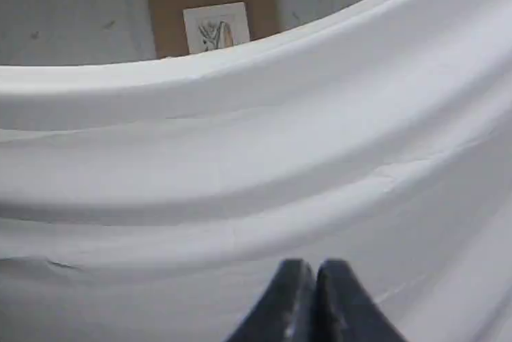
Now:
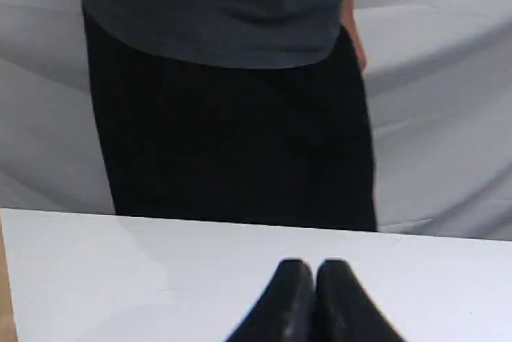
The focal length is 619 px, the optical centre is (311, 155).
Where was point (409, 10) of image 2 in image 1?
[363, 184]
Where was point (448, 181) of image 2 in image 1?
[441, 339]
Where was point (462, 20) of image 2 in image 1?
[414, 183]
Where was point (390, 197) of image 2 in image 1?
out of view
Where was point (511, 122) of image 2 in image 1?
[486, 268]
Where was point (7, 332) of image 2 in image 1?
out of view
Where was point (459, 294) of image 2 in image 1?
out of view
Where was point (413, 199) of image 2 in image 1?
out of view
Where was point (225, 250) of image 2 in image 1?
out of view
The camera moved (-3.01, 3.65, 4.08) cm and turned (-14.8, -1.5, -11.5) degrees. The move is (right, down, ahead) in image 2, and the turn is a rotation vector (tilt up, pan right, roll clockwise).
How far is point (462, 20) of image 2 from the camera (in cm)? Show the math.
Same point in image 1: (414, 183)
Lens distortion: small
With the camera's turn undone = (414, 183) rotated by (14.8, 1.5, 11.5) degrees = (441, 44)
Shift in y = 44 - 20 = 24 px
Pixels from centre = 44 - 155 = -111 px
Depth = (focal length * move down - pixels from centre * move ahead) / shift = (619 * 3.65 - (-111) * 4.08) / 24 = (2259.35 - (-452.88)) / 24 = 2712.23 / 24 = 113.0 cm
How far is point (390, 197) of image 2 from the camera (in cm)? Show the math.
Same point in image 1: out of view, so can't triangulate
Depth ≈ 129.7 cm
